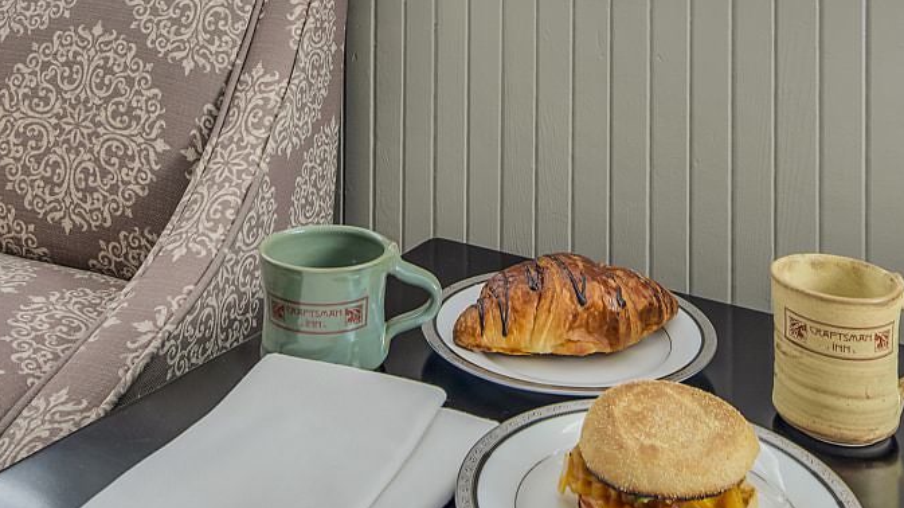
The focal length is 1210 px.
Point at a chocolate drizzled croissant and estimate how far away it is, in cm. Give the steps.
Pixel: (563, 308)
Edges: (458, 317), (674, 297)
Apparent span = √((674 - 458)² + (317 - 297)²) = 217 px
Actual span ≈ 13.2 cm
Distance = focal length · actual span / apparent span = 1210 · 13.2 / 217 = 73.6 cm
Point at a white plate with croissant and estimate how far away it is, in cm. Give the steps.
Pixel: (570, 328)
Edges: (429, 321), (716, 333)
Apparent span = √((716 - 429)² + (333 - 321)²) = 287 px
Actual span ≈ 17.7 cm
Distance = focal length · actual span / apparent span = 1210 · 17.7 / 287 = 74.6 cm
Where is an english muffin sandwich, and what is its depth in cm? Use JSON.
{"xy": [664, 477], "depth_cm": 50.3}
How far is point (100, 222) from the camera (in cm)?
101.8
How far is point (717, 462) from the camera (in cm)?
51.1
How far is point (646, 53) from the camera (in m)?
0.987
